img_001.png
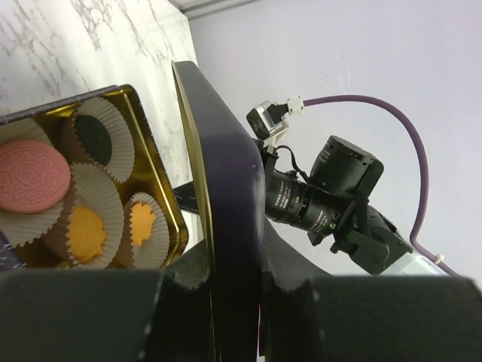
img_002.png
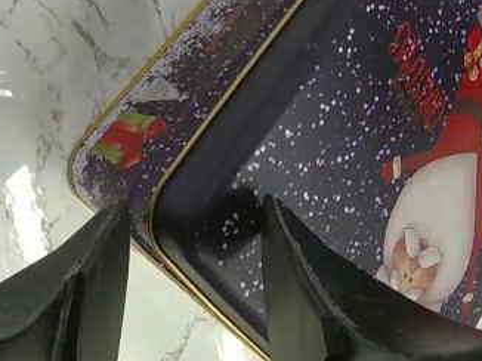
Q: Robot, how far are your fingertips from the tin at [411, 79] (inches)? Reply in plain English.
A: About 3.3 inches.
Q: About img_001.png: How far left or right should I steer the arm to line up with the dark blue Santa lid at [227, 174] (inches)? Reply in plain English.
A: Just about 0.1 inches left.
